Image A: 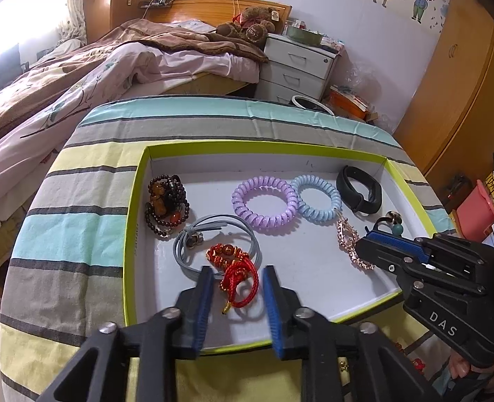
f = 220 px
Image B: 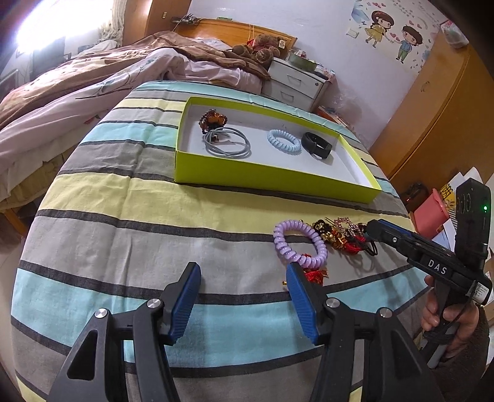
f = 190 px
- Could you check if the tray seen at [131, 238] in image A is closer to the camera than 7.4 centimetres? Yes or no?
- No
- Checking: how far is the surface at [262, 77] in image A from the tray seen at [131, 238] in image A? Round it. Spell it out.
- One hundred thirty centimetres
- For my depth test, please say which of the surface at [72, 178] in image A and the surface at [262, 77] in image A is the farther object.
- The surface at [262, 77] in image A
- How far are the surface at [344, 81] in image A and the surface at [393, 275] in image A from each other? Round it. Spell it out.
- One hundred fifty-three centimetres
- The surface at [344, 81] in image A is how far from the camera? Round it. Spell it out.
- One hundred twenty-four centimetres
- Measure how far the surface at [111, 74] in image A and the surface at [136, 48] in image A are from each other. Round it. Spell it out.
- Fifteen centimetres
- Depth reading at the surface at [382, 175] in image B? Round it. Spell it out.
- Thirty-six centimetres
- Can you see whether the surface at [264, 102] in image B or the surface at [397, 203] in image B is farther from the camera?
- The surface at [264, 102] in image B
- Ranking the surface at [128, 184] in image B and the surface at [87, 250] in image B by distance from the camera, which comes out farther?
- The surface at [128, 184] in image B
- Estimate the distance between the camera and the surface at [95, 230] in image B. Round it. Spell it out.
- Eleven centimetres
